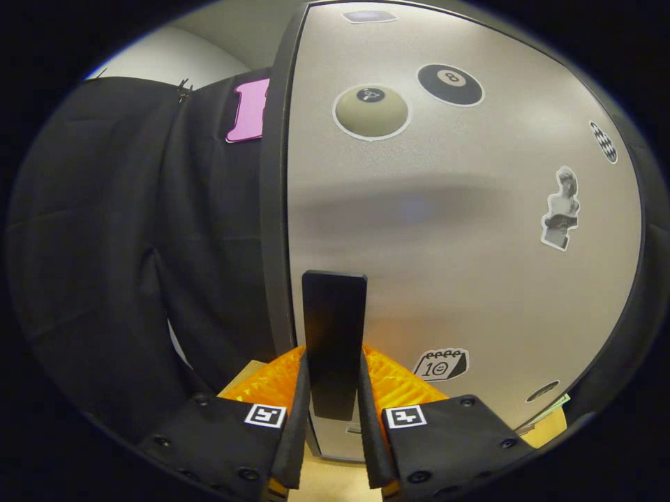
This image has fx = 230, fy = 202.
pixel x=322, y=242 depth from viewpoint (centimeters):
13.5
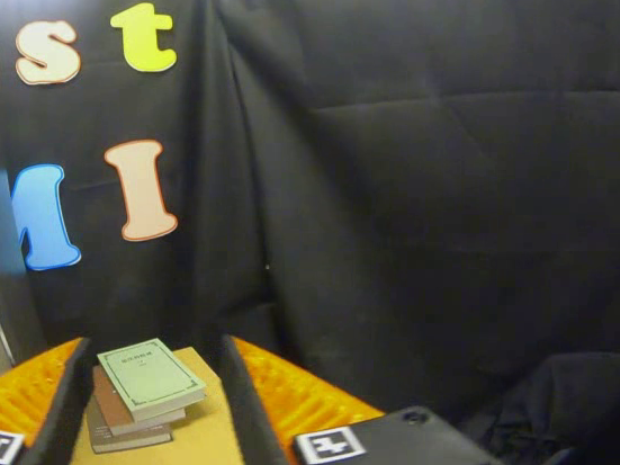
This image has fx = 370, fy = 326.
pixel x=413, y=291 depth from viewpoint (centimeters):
80.1
